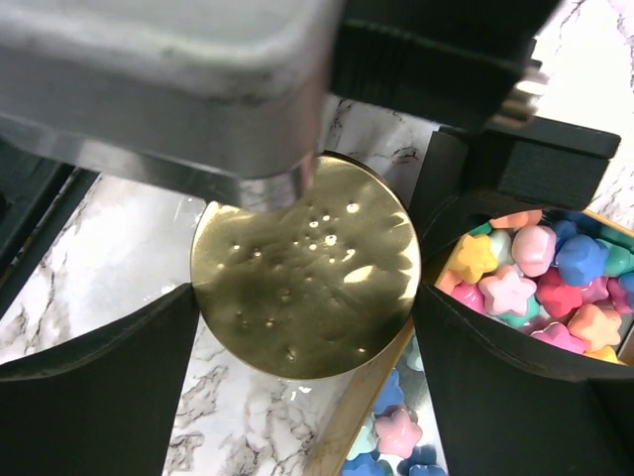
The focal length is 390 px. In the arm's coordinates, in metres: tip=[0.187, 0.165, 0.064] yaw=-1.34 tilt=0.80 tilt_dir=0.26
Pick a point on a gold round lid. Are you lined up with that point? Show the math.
Gold round lid: pixel (304, 287)
Spot straight below the gripper: (303, 291)
Gap right in the picture: about 0.001 m
Gap up in the picture: about 0.004 m
Picture right, in the arm's axes = (cos(yaw), sin(yaw)) = (cos(-1.34), sin(-1.34)) = (0.229, -0.973)
Picture up, in the arm's axes = (-sin(yaw), cos(yaw)) = (0.973, 0.229)
Move = gap right * picture right + gap up * picture up = 0.001 * (0.229, -0.973) + 0.004 * (0.973, 0.229) = (0.004, 0.000) m
Target = tip + move = (0.187, 0.165) + (0.004, 0.000) = (0.191, 0.165) m
Distance to move = sqrt(0.004^2 + 0.000^2) = 0.004 m
Lined up (within 0.02 m)? 0.004 < 0.02, so yes
